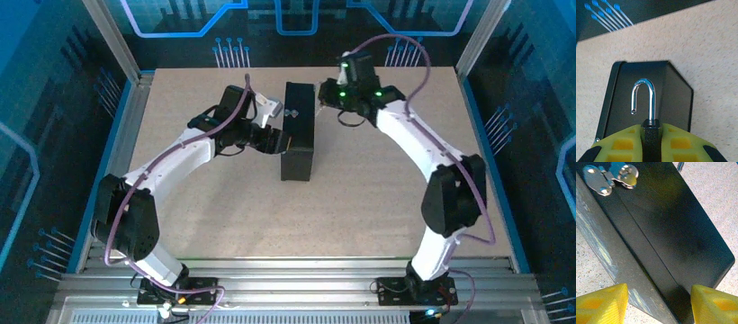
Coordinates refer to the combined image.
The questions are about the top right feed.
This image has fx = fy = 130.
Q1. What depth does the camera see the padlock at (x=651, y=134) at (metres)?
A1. 0.070 metres

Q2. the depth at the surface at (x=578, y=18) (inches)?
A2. 18.4 inches

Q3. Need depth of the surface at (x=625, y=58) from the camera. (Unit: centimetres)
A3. 44.2 centimetres

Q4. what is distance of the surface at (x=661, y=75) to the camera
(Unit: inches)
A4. 6.1 inches

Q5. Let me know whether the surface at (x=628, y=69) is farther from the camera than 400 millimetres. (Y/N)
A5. N

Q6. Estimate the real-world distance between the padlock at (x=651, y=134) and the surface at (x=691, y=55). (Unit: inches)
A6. 11.5 inches

